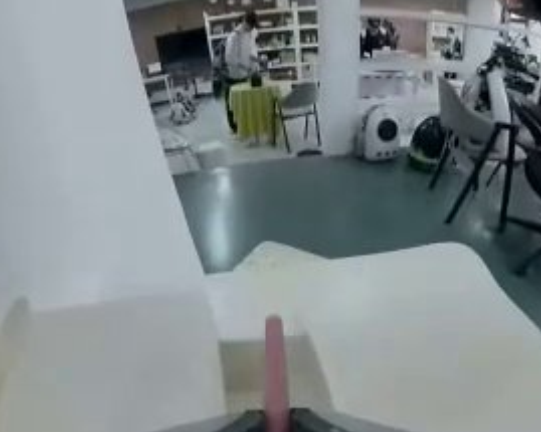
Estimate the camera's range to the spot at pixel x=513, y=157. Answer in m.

1.328m.

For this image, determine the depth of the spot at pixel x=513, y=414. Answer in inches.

About 6.6in from the camera.

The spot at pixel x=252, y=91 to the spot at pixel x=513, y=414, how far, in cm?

Straight line: 332.7cm.

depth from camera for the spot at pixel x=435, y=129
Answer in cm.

Close to 204.3cm.

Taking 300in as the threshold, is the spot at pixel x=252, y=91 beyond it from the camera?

No.

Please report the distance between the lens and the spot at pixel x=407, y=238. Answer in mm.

Maybe 1559mm.

